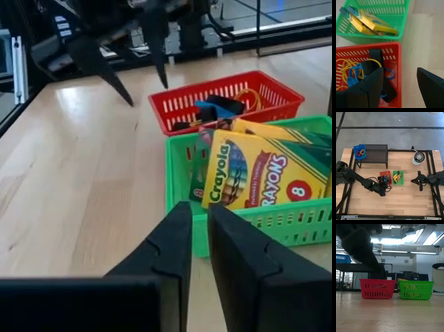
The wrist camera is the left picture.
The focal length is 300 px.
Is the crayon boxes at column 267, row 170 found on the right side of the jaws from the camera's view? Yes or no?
yes

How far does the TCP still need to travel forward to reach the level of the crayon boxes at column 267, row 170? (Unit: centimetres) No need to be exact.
13

